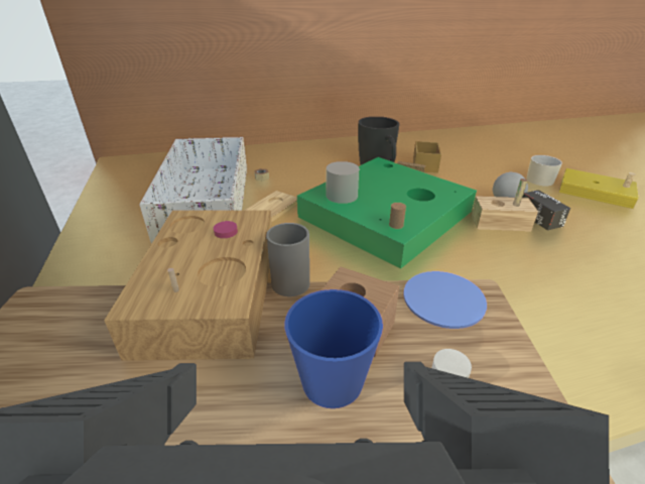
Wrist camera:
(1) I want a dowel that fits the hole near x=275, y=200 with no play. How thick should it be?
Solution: 3 cm
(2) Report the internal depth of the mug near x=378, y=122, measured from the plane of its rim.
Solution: 8 cm
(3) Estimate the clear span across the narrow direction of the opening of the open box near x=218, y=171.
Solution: 12 cm
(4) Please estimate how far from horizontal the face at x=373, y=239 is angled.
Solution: 90 deg
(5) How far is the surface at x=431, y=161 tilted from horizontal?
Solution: 90 deg
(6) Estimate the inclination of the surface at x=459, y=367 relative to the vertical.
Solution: 90 deg
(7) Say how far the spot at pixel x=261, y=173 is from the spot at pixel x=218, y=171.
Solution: 10 cm
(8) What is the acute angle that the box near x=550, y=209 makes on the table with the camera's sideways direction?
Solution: 70 deg
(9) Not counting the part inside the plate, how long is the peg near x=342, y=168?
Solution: 5 cm
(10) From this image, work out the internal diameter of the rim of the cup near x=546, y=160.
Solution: 5 cm
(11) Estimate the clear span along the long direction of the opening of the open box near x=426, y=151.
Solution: 6 cm
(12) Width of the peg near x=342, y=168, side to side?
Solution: 5 cm
